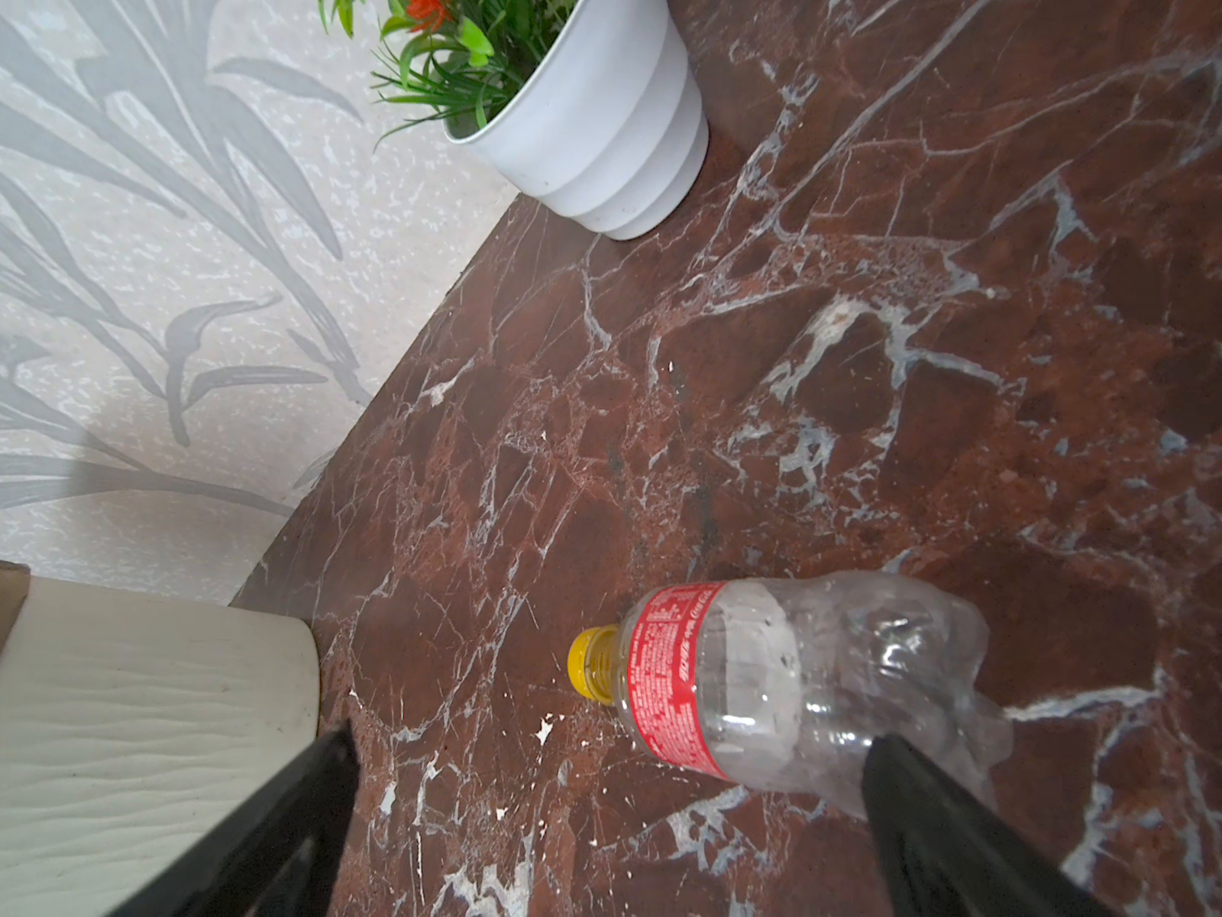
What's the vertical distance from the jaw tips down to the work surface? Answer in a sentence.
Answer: The tips are 129 mm up.
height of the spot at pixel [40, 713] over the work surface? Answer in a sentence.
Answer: It's 174 mm up.
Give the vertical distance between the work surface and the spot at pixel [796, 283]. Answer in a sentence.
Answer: It's 0 mm up.
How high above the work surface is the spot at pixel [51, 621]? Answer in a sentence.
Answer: Its height is 182 mm.
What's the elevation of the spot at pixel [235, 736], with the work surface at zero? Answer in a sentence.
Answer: It's 63 mm up.
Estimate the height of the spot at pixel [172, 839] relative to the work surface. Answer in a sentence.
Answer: Its height is 85 mm.
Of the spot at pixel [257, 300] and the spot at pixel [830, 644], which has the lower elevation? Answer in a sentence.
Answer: The spot at pixel [830, 644] is lower.
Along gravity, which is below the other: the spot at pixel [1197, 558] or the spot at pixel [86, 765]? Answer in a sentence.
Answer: The spot at pixel [1197, 558] is lower.
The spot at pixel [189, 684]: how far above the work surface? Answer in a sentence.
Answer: Its height is 98 mm.
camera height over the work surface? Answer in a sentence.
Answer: The camera is at 208 mm.
